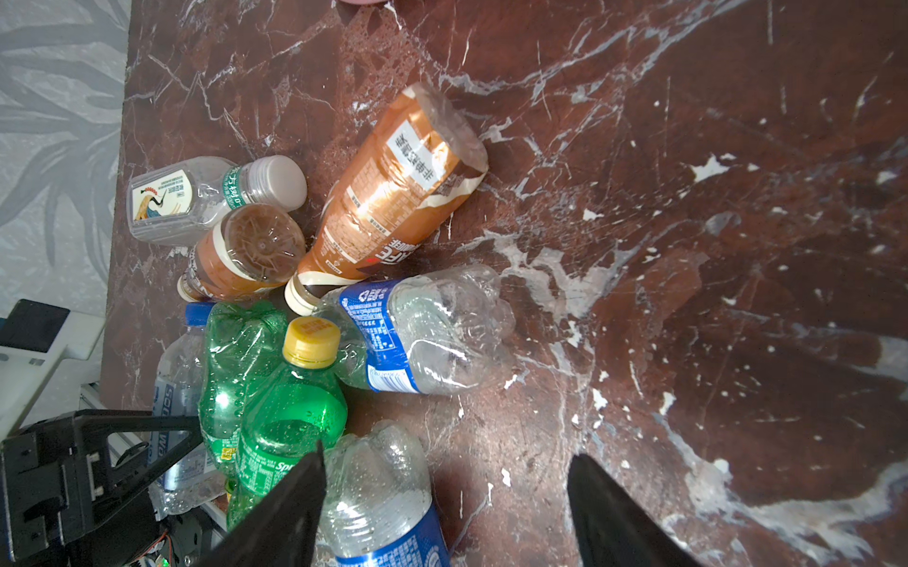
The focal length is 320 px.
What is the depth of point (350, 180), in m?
0.16
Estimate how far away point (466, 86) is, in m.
0.20
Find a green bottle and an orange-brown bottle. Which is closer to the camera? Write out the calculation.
Green bottle: pixel (294, 416), depth ≈ 18.3 cm
Orange-brown bottle: pixel (244, 261), depth ≈ 21.0 cm
Depths: 18.3 < 21.0
Closer to the camera: green bottle
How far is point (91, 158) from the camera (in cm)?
50.4
